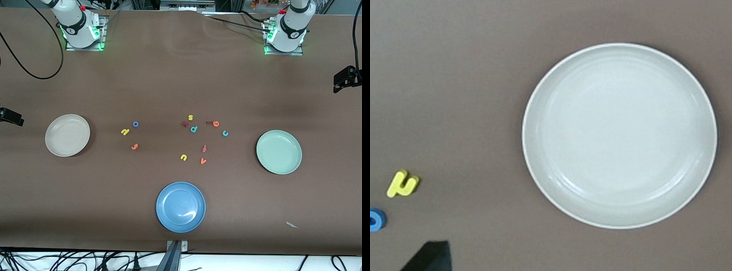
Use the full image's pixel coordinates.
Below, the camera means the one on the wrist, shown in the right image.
Check: the point at <438, 115> nearer than 72 centimetres to camera?
yes

From this vantage point, how far off is the beige plate located at <621, 134> in centimetres?
51

In this picture, how far from the camera is the point at <660, 29> in centimetres?
47

am i right that the point at <398, 244> is further from camera than the point at <554, 128>
yes

How far is the point at <529, 266> from me, looking through this camera in centimetres?
58

How much distance separates the camera from the point at <574, 198> in centimetres?
53

